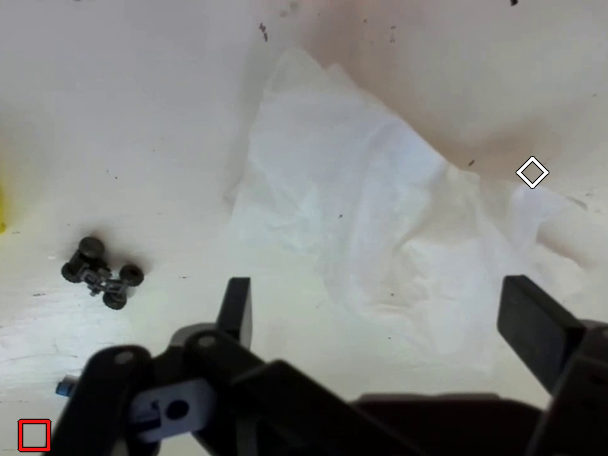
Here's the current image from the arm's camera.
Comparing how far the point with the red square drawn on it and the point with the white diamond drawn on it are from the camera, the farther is the point with the red square drawn on it.
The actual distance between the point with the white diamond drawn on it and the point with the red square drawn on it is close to 13.8 inches.
